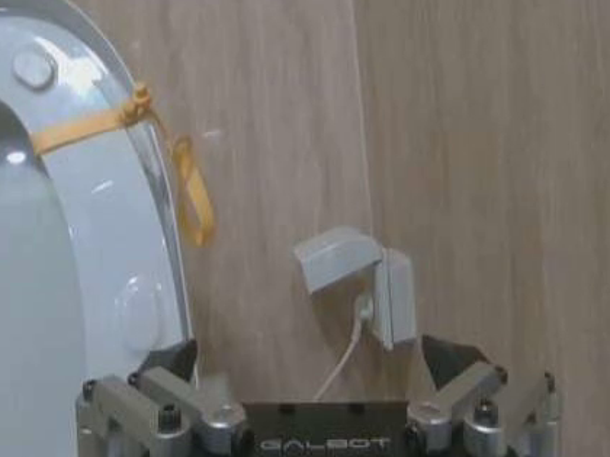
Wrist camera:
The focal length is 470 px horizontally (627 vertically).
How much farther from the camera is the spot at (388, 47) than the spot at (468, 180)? 7.0 inches
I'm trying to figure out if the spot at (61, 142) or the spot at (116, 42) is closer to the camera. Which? the spot at (61, 142)
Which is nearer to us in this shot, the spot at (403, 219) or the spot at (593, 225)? the spot at (593, 225)
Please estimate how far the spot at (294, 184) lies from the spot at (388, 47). 7.8 inches
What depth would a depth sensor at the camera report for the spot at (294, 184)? 27.4 inches
